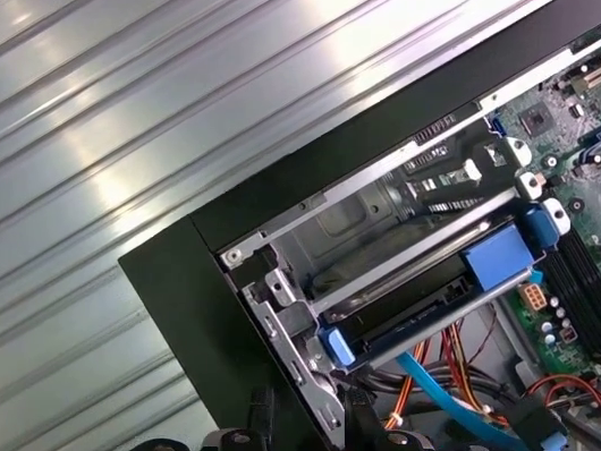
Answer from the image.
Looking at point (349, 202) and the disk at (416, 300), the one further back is point (349, 202).
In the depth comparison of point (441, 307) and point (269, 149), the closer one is point (441, 307).
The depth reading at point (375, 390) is 28.8 centimeters.
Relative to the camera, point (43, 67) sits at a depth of 34.7 centimeters.
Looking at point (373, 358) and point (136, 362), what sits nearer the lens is point (373, 358).
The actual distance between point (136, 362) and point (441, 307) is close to 25.2 centimeters.
